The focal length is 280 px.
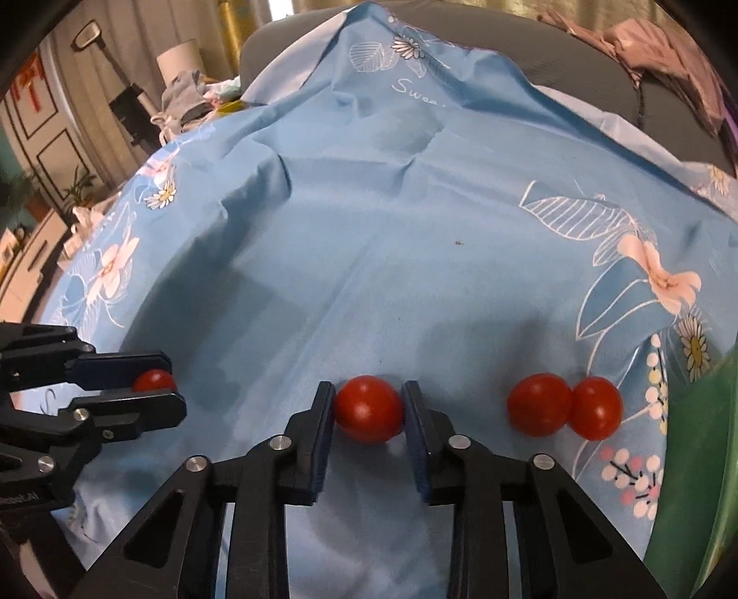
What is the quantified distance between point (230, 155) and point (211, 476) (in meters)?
0.32

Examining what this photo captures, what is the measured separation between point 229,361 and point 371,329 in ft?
0.27

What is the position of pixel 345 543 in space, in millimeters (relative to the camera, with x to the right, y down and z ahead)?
(-9, 96, 92)

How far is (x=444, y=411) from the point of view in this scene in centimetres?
12.1

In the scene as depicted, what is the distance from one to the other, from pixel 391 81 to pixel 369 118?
0.681 feet

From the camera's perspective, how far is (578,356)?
12.0 centimetres

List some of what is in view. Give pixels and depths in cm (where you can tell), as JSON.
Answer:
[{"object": "green bowl", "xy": [692, 461]}, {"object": "blue floral cloth", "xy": [369, 258], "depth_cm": 17.3}]

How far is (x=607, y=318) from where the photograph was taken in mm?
116

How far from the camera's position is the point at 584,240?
5.88 inches

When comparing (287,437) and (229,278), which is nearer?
(287,437)

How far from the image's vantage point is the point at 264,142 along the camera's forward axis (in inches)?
10.32

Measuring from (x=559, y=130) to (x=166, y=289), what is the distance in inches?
19.96

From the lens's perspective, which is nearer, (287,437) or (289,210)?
(287,437)

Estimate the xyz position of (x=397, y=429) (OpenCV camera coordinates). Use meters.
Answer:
(0.012, 0.045, 0.106)

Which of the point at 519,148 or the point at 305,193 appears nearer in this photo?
the point at 305,193

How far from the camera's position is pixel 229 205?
0.562ft

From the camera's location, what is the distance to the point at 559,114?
26.8cm

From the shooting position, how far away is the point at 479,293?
0.15m
